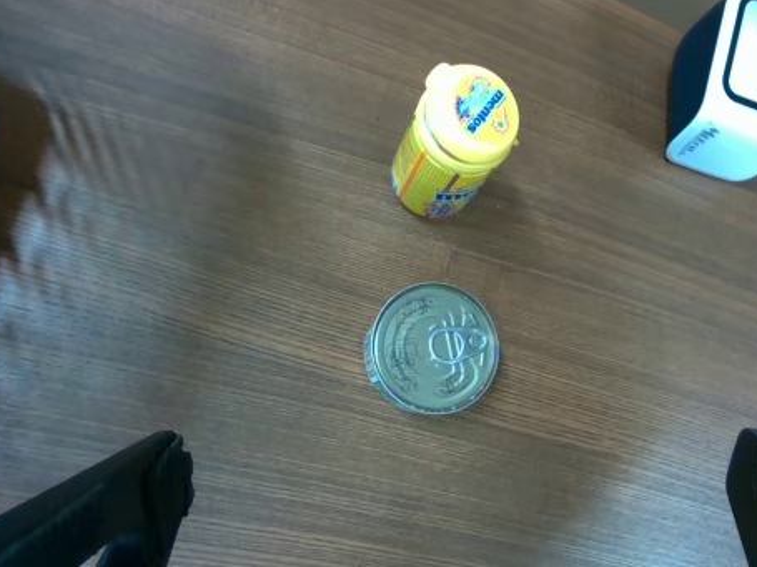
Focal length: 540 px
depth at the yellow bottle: 275mm
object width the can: 78mm
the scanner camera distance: 396mm
